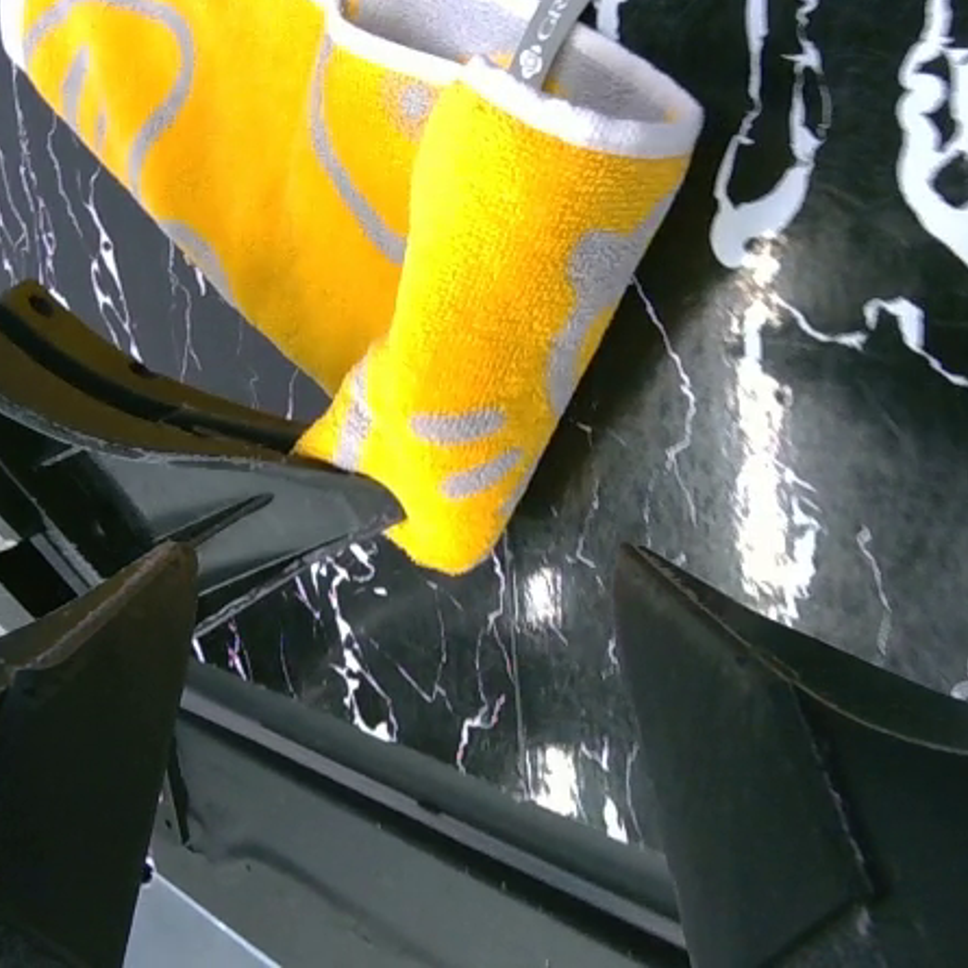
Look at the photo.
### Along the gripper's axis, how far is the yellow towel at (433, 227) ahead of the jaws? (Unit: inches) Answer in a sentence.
The fingertips would draw even with the yellow towel at (433, 227) after a forward move of 2.9 in.

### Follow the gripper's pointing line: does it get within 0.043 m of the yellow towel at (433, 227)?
Yes

